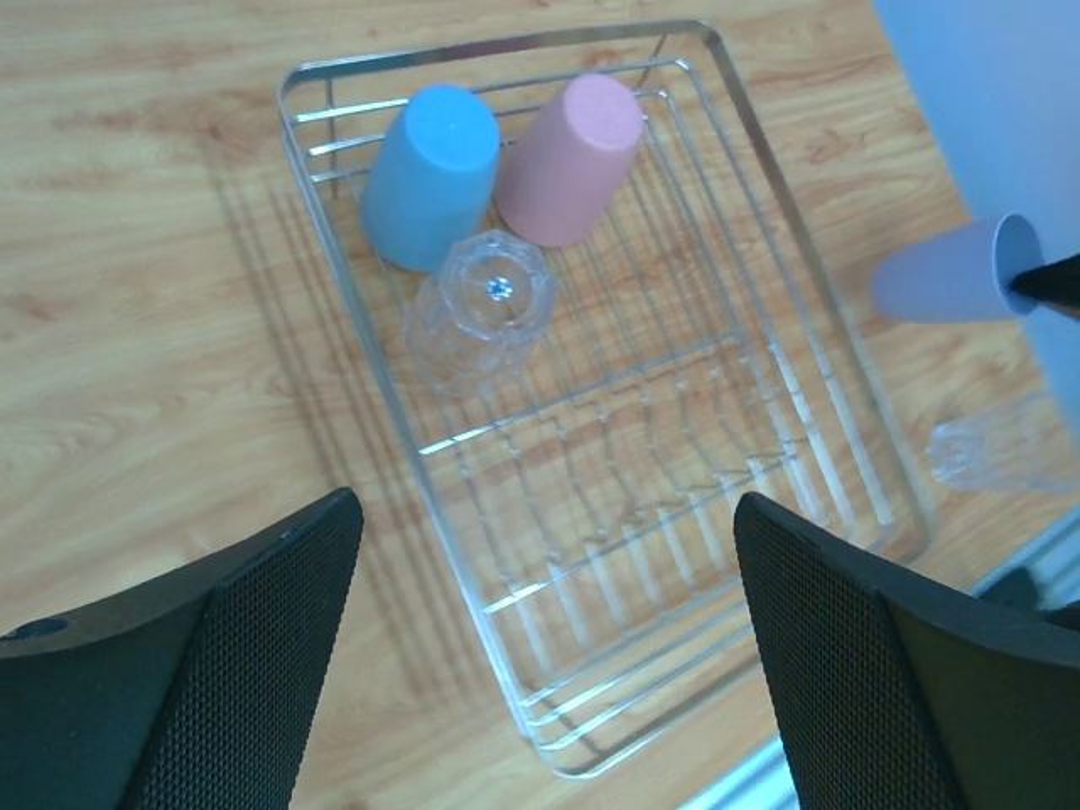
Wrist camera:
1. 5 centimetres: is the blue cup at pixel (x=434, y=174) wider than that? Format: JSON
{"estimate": true}
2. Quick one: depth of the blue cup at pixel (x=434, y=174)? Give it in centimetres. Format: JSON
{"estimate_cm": 34.4}
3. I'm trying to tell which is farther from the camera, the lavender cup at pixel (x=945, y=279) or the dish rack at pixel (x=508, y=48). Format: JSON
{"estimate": "lavender cup"}
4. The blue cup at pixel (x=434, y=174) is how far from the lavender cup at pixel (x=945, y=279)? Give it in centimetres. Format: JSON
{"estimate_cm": 40.1}
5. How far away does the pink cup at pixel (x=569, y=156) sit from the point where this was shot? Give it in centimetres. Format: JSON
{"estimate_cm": 38.7}
